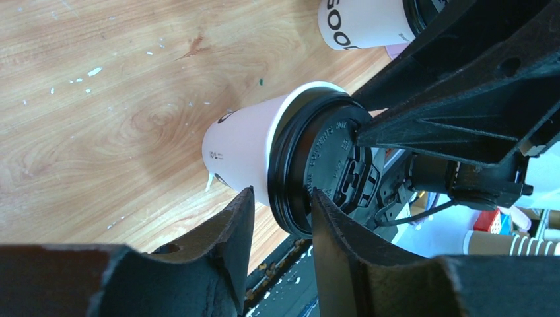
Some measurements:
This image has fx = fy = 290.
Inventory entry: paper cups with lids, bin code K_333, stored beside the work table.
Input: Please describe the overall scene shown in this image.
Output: A white paper cup fitted with a black lid lies in the middle of the view, with black gripper parts around it and dark fingers at the bottom edge. Part of another white cup with dark markings is visible at the top, and a wood-grained surface fills much of the left side. The right side contains a cluttered mix of dark hardware and assorted items.
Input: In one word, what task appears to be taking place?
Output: Lidding
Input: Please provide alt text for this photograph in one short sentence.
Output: A black gripper is positioned at a white cup with a black lid above a wooden surface.
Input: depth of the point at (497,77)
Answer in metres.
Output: 0.118 metres
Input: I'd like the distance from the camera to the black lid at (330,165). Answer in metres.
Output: 0.159 metres
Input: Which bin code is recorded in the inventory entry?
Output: Bin code K_333
